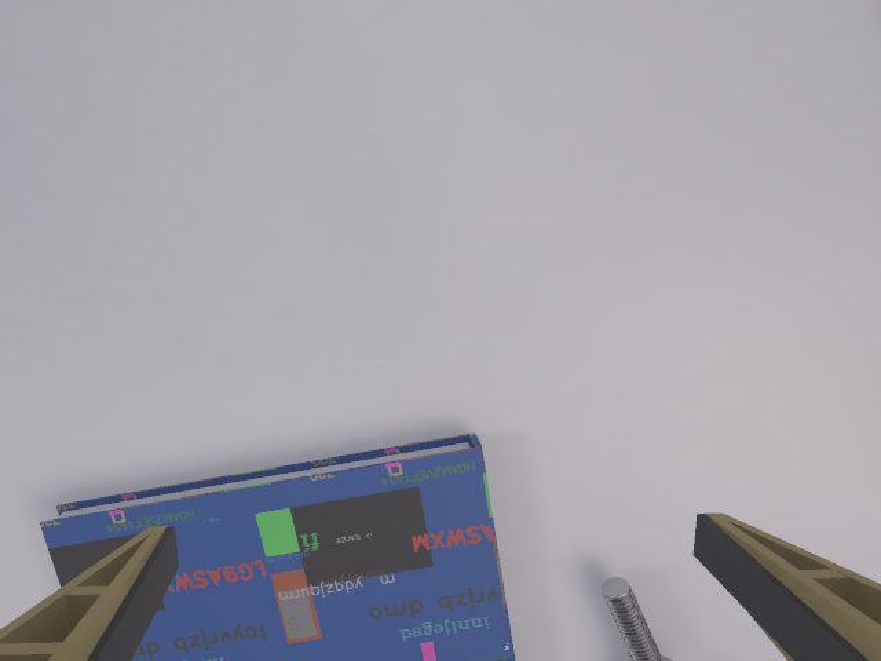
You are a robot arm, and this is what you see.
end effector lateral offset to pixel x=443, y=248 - 10 mm to the right.
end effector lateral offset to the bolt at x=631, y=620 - 63 mm to the right.
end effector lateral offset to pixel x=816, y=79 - 98 mm to the right.
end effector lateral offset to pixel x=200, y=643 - 57 mm to the left.
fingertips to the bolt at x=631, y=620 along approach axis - 60 mm.
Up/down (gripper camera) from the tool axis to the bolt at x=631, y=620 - Down.
